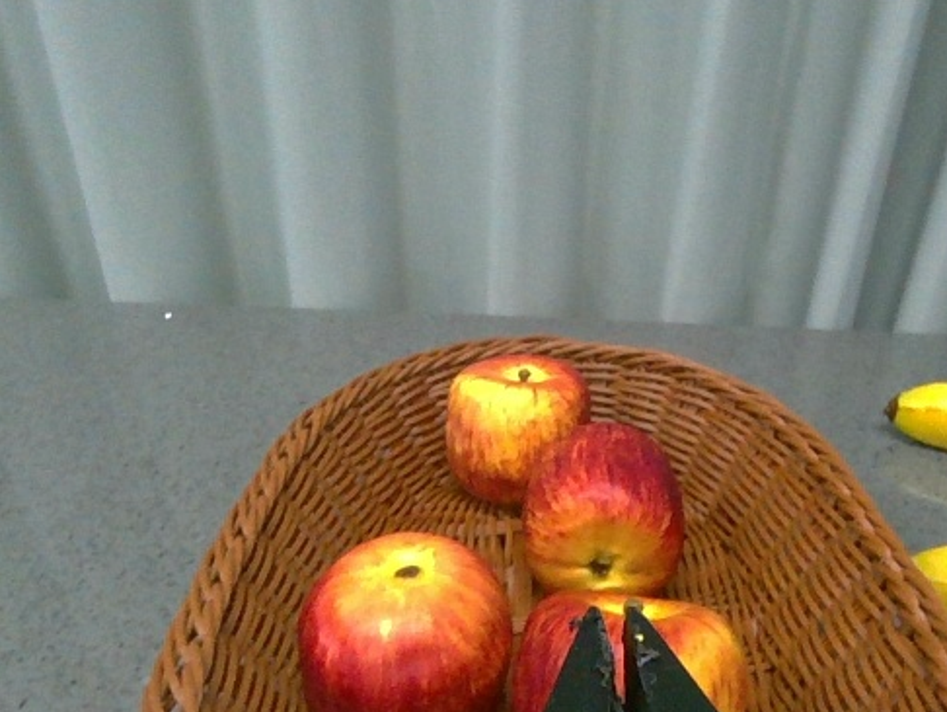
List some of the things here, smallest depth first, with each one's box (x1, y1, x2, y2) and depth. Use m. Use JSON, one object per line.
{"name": "red apple", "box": [522, 421, 684, 593], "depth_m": 0.289}
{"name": "red apple", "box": [446, 355, 590, 505], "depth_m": 0.342}

